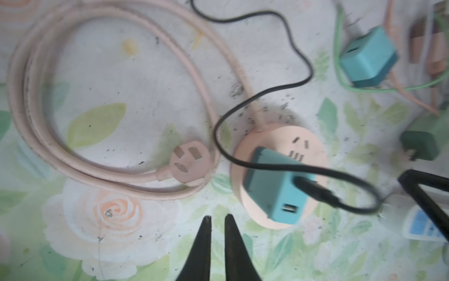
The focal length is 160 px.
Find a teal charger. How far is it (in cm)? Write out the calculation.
Position in the image: (368, 59)
Edge pixels: (357, 39), (383, 80)
Span in the image = sqrt((383 - 357)^2 + (80 - 39)^2) = 49 px
Real span ≈ 5.1 cm
Distance from the camera = focal length * real span / span in the image = 160 * 5.1 / 49 = 16.7 cm
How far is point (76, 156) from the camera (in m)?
0.14
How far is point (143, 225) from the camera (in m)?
0.16
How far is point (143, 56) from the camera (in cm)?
13.7
